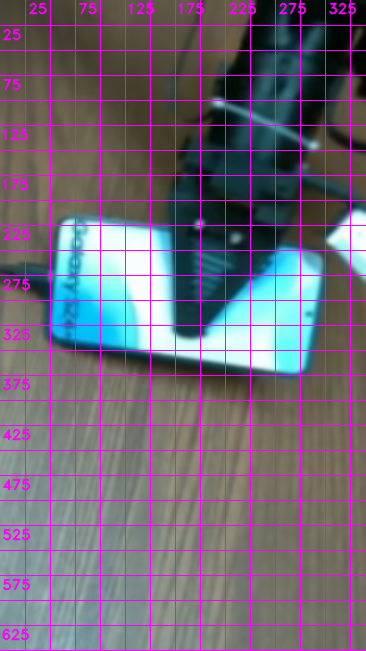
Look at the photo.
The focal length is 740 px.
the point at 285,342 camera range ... 43.9 cm.
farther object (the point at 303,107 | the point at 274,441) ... The point at 274,441.
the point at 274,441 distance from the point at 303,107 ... 21.0 cm.
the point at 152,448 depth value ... 45.3 cm.
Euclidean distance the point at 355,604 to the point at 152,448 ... 16.7 cm.
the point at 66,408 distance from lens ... 44.4 cm.
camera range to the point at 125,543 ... 42.8 cm.
